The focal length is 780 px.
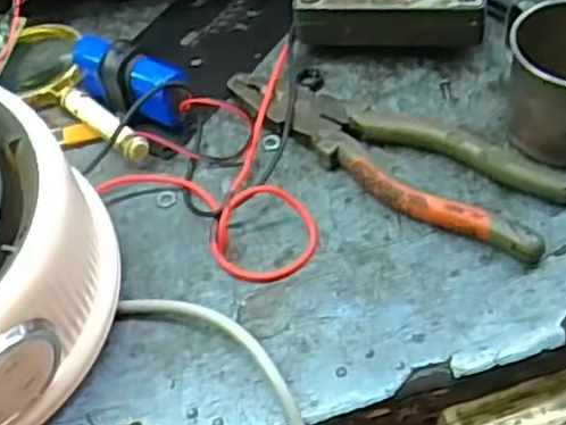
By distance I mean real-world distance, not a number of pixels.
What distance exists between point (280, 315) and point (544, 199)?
0.144 metres

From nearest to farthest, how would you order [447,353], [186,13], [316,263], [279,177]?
[447,353], [316,263], [279,177], [186,13]

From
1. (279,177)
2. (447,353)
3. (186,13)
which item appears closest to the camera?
(447,353)

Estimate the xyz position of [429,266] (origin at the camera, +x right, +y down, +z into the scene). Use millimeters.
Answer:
(70, 26, 372)

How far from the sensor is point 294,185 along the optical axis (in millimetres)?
415

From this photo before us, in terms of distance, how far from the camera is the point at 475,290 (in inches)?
14.24

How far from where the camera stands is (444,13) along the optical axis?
1.407 feet

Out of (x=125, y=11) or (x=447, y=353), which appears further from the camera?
(x=125, y=11)

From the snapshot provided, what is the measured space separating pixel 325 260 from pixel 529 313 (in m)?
0.098

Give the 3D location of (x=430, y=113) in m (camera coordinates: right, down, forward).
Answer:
(0.083, -0.056, 0.437)

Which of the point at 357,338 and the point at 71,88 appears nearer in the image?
the point at 357,338

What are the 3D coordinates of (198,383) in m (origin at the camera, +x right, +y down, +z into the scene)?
(-0.037, 0.075, 0.348)

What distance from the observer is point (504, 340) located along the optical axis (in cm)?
34.3

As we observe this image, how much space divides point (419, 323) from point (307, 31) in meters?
0.192

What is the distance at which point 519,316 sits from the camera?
13.77 inches

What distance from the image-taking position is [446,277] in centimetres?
36.8

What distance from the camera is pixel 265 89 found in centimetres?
44.1

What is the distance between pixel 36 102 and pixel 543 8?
29.5 centimetres

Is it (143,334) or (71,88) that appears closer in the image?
(143,334)

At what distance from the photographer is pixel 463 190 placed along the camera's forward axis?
0.402 m

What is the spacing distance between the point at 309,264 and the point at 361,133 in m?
0.084

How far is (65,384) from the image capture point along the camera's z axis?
0.336m

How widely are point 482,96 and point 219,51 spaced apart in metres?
0.163
